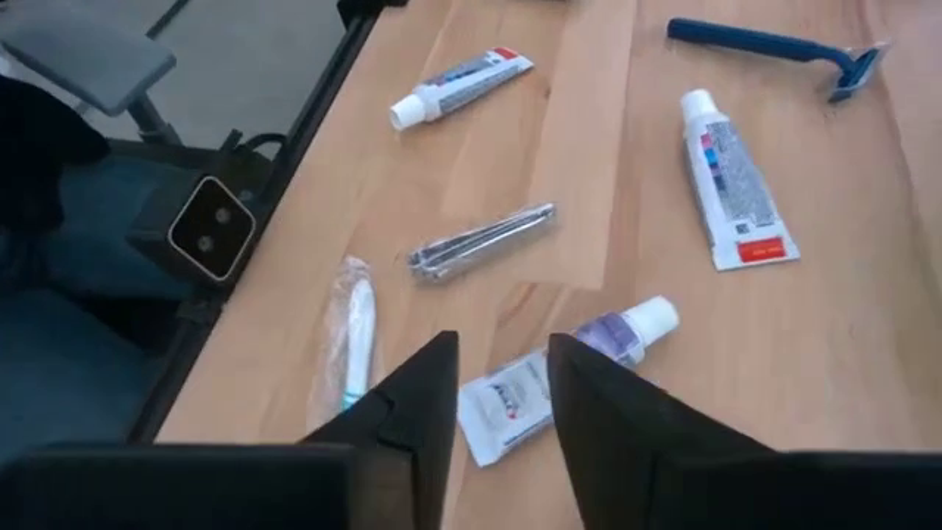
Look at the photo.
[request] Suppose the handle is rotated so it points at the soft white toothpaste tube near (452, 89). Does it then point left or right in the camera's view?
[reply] left
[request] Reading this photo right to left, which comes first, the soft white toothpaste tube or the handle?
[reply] the handle
